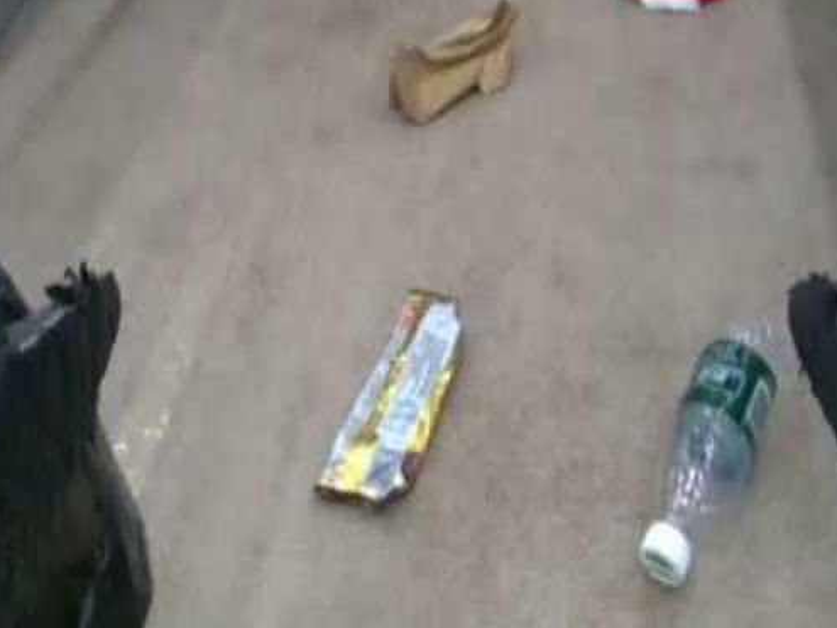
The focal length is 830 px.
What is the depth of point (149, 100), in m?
1.091
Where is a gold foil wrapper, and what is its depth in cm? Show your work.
Pixel: (386, 435)
Edge pixels: (358, 499), (444, 297)
Size in the image = sqrt((444 - 358)**2 + (499 - 297)**2) = 220 px
Physical size ~ 18.3 cm
Distance = focal length * physical size / size in the image = 830 * 18.3 / 220 = 69.0 cm
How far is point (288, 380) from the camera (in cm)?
74.2
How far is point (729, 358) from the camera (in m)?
0.597
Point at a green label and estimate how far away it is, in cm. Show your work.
Pixel: (736, 381)
Edge pixels: (693, 376), (769, 404)
Size in the image = sqrt((769 - 693)**2 + (404 - 376)**2) = 81 px
Physical size ~ 5.6 cm
Distance = focal length * physical size / size in the image = 830 * 5.6 / 81 = 57.4 cm
